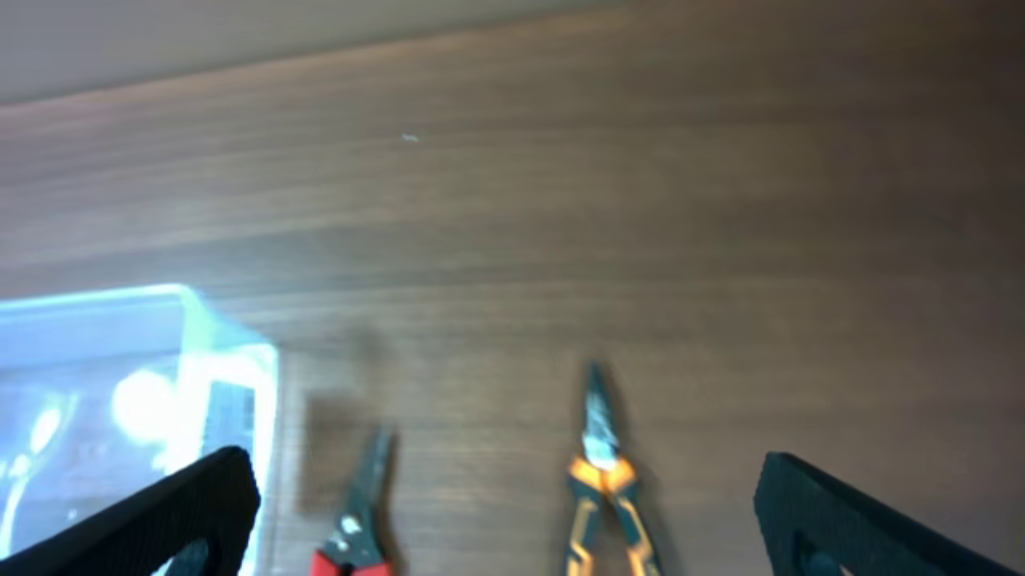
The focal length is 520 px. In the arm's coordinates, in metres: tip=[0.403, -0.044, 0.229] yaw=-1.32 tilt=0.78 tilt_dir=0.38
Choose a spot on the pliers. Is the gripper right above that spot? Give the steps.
Pliers: pixel (602, 477)
Where the gripper would land: (559, 474)
Offset right in the picture ≈ 0.025 m
Offset up in the picture ≈ -0.001 m
Picture right, in the arm's axes = (cos(yaw), sin(yaw)) = (cos(-1.32), sin(-1.32)) = (0.248, -0.969)
Picture up, in the arm's axes = (-sin(yaw), cos(yaw)) = (0.969, 0.248)
Move = offset right * picture right + offset up * picture up = 0.025 * (0.248, -0.969) + (-0.001) * (0.969, 0.248) = (0.005, -0.024) m
Goal = tip + move = (0.403, -0.044) + (0.005, -0.024) = (0.408, -0.068) m
Distance to move = sqrt(0.005^2 + (-0.024)^2) = 0.025 m
Lined up (within 0.02 m)? 0.025 >= 0.02, so no
